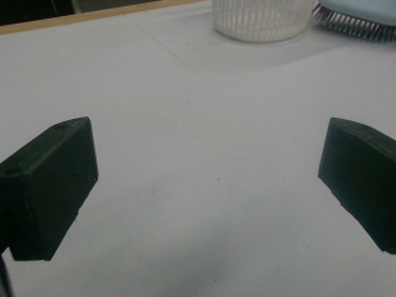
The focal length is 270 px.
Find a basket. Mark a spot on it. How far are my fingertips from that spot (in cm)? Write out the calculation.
Where the fingertips would meet: at (209, 137), depth ≈ 10.8 cm
Basket: at (260, 19), depth ≈ 30.0 cm
Forward = object depth − fingertip depth = 30.0 − 10.8 = 19.2 cm
Right of the fingertips ≈ 6.6 cm
Down from the fingertips ≈ -14.1 cm
Total distance = √(forward² + right² + down²) = √(19.2² + 6.6² + (-14.1)²) = 24.7 cm
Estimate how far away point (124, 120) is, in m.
0.211
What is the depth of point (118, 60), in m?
0.286
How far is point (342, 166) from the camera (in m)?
0.087
